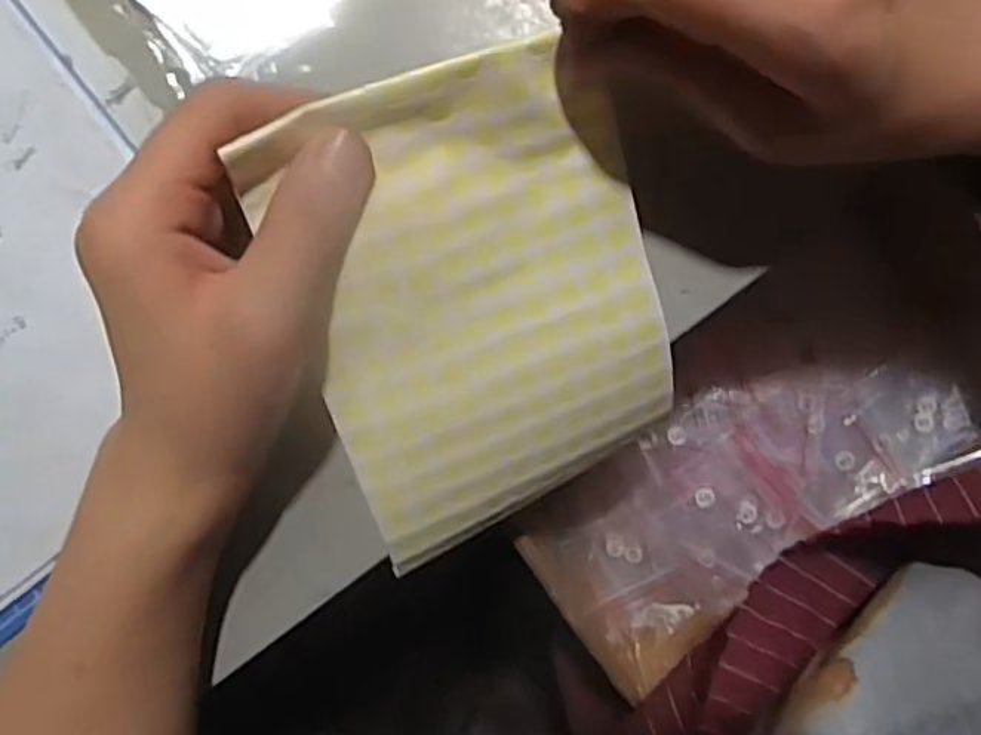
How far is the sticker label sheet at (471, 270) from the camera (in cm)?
29.4
